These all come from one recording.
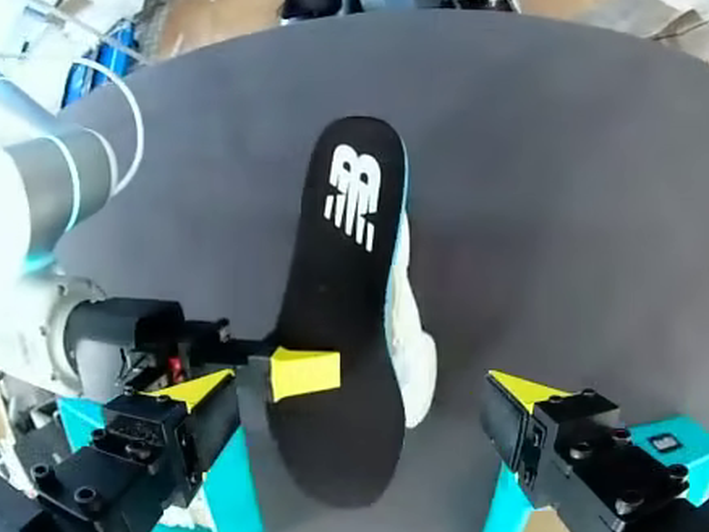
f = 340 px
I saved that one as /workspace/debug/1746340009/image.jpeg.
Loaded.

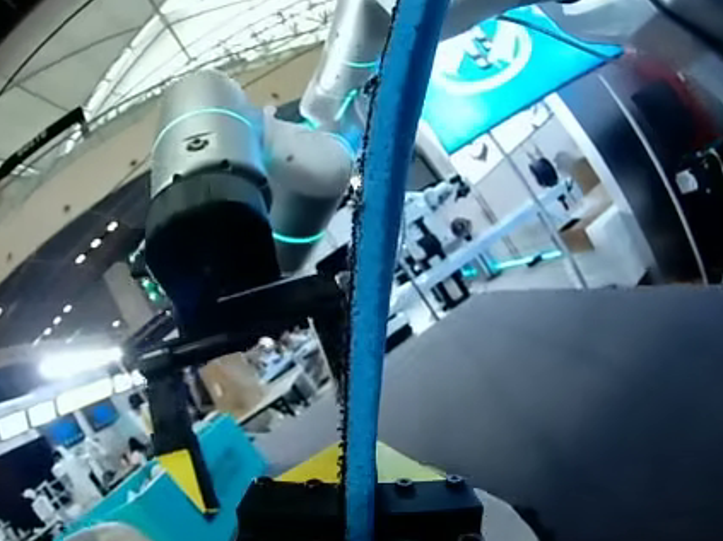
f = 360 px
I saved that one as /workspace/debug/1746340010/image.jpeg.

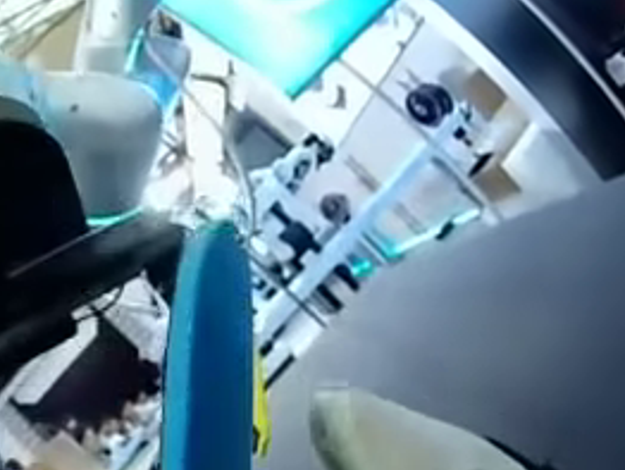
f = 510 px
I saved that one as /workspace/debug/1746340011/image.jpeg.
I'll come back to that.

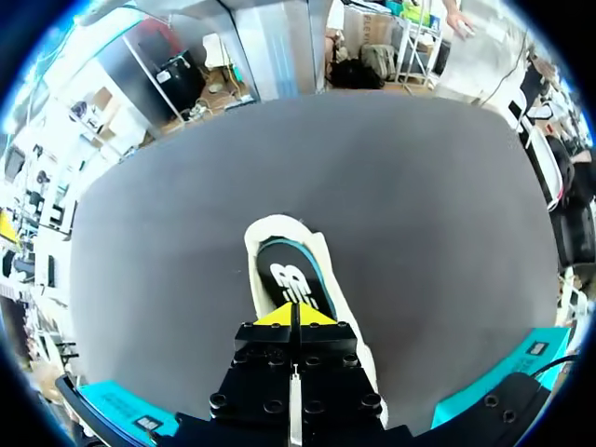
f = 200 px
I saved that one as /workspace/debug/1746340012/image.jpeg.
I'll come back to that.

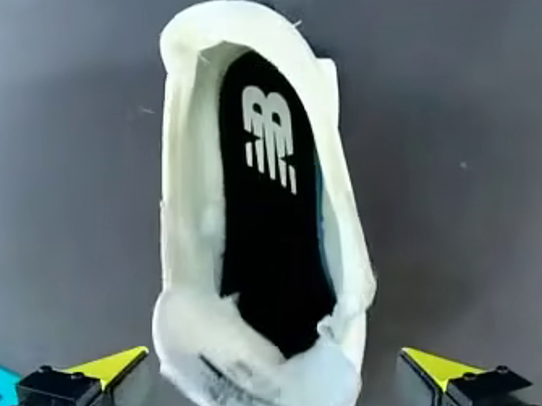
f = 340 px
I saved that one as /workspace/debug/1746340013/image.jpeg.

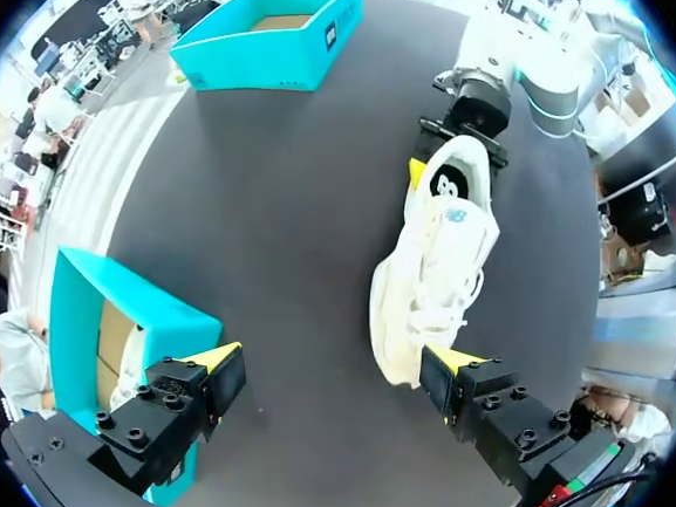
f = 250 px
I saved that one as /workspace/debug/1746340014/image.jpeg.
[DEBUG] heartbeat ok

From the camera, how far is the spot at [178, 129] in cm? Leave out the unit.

38.5

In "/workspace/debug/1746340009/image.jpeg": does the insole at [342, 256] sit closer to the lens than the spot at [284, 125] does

Yes

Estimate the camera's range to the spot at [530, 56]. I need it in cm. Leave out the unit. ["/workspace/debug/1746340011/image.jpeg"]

168.8

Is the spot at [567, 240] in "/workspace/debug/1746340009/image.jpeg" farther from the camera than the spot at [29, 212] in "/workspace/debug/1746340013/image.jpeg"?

Yes

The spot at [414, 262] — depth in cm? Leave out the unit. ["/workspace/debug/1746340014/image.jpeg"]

22.5

